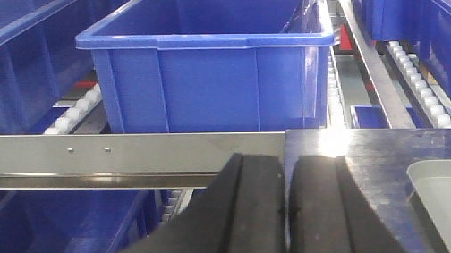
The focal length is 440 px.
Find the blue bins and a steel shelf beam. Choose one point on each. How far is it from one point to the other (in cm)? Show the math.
Blue bins: pixel (215, 57), depth ≈ 59.9 cm
Steel shelf beam: pixel (134, 149), depth ≈ 65.6 cm
Offset in the image plane ≈ 18.3 cm
Depth offset = 65.6 - 59.9 = 5.7 cm
Distance = sqrt(offset in the image plane^2 + depth offset^2) = sqrt(18.3^2 + 5.7^2) = 19.2 cm
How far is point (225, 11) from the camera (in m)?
1.022
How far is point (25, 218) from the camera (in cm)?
116.0
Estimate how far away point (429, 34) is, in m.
0.862
